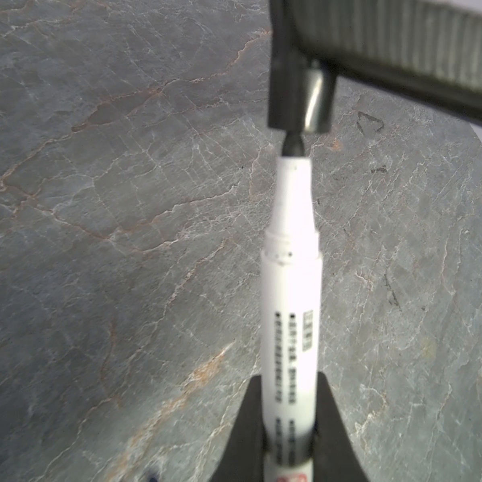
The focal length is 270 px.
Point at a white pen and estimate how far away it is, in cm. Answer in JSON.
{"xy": [291, 258], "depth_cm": 5.6}
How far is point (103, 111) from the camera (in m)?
0.204
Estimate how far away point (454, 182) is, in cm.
37.2
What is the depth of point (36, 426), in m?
0.136
